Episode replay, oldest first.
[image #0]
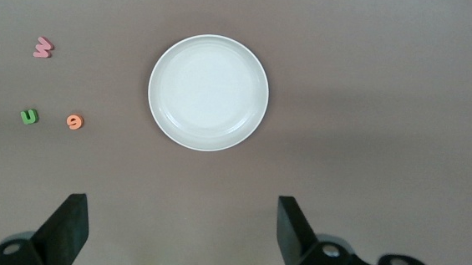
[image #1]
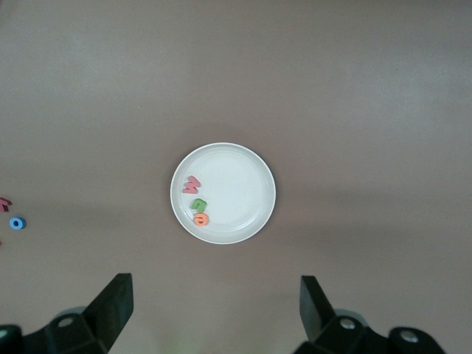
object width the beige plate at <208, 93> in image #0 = 20 centimetres
